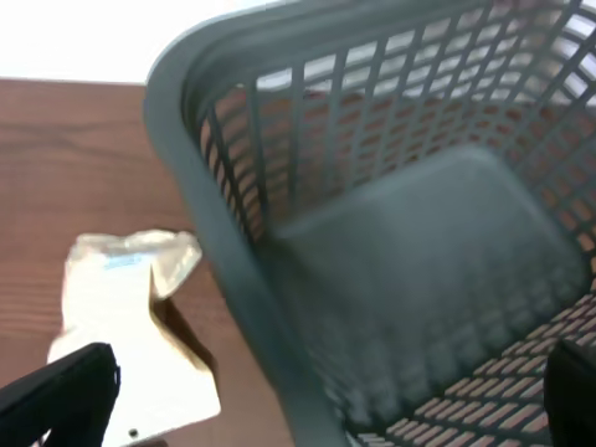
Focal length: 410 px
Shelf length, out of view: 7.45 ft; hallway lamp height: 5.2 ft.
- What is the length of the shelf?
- 7.45 ft
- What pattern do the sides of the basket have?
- An open lattice with slots
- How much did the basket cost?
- The photo can't tell us what the basket cost.
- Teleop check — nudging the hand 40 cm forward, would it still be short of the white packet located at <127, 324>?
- No
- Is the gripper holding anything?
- No, nothing can be seen held between its black fingertips.
